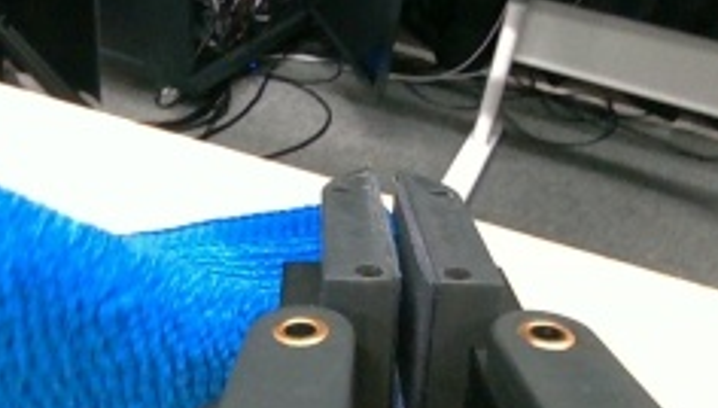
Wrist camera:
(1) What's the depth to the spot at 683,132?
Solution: 1.82 metres
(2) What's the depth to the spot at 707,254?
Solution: 1.41 metres
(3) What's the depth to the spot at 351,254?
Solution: 0.09 metres
